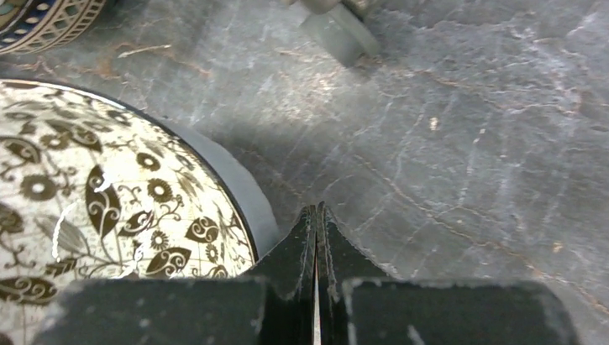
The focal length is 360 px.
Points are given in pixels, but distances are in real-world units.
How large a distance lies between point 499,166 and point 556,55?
0.162ft

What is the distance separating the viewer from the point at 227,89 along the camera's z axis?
18.6 centimetres

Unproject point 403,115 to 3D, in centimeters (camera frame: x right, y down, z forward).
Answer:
(4.5, -2.6, 16.1)

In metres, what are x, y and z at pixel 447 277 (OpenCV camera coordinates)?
(0.064, 0.047, 0.160)

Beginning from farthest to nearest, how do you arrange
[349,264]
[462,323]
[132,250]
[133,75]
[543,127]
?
[133,75]
[132,250]
[543,127]
[349,264]
[462,323]

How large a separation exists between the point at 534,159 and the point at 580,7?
6.2cm

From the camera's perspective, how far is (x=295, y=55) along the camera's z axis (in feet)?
0.571

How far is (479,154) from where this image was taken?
0.501 ft

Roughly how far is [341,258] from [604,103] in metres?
0.129

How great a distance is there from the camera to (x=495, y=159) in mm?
151

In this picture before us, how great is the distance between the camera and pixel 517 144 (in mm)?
148

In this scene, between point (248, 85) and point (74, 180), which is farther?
point (248, 85)

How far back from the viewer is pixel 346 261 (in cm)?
8.8

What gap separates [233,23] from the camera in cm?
18.2

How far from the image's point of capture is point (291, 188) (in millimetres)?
180

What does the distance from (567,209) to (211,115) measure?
6.67 inches

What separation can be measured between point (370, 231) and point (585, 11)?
0.126 m

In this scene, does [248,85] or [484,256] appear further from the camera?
[248,85]

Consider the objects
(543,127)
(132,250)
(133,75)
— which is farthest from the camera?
(133,75)

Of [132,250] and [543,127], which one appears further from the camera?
[132,250]

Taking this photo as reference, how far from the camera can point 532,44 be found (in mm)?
143

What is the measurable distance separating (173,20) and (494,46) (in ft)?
0.515

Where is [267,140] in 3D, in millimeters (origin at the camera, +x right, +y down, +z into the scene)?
(-18, -16, 182)
